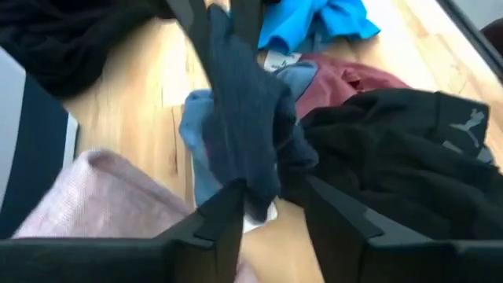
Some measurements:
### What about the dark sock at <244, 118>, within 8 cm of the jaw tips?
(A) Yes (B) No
A

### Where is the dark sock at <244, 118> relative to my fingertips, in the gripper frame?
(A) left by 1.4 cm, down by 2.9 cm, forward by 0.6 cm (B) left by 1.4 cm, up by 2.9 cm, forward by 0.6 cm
B

